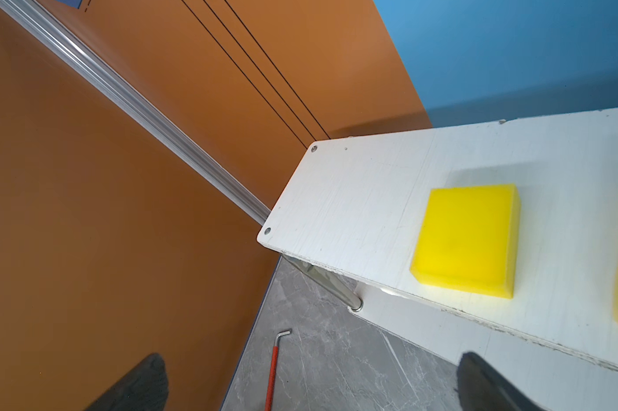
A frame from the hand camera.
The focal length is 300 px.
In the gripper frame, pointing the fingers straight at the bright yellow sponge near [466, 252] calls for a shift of 12 centimetres right and 5 centimetres down.
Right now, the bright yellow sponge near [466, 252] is 19 centimetres from the gripper tips.
